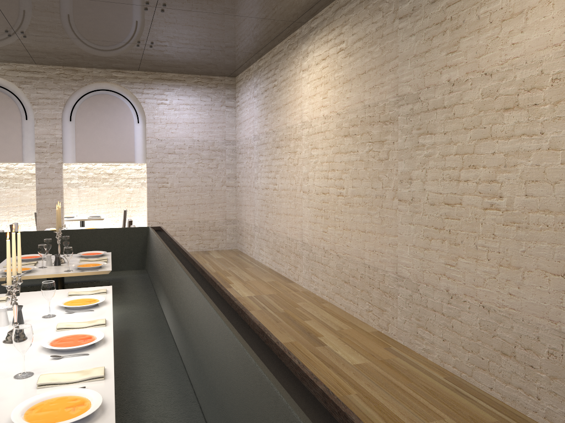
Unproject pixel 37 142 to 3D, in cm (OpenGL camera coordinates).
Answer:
(-482, 95, -964)

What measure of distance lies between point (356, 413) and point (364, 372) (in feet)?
2.42

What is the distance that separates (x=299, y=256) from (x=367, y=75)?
10.2 ft

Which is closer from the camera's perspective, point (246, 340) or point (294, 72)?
point (246, 340)

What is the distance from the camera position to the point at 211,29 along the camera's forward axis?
24.0 feet

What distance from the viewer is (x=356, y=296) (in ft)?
18.7

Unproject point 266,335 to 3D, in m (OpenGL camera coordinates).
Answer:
(-0.07, -0.64, -2.14)

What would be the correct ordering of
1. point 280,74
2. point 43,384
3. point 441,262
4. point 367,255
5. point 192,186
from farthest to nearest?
point 192,186 > point 280,74 > point 367,255 > point 441,262 > point 43,384

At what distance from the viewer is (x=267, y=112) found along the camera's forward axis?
8765 mm

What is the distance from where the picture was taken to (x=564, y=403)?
10.2ft

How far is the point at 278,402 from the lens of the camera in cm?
151

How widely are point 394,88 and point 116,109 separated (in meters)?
7.05

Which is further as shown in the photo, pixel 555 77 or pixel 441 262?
pixel 441 262

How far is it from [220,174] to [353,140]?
563 centimetres

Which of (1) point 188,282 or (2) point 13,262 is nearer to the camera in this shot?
(2) point 13,262

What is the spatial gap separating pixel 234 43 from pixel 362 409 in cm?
625

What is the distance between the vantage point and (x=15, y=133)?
377 inches

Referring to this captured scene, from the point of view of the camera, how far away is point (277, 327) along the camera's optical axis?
536cm

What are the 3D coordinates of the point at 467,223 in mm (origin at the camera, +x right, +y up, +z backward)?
(1481, -263, -3912)

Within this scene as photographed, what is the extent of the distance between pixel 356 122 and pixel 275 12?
209 cm

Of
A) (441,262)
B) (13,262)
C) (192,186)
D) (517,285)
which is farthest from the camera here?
(192,186)

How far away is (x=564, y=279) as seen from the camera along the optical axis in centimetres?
309

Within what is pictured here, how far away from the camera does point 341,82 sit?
5.97 meters
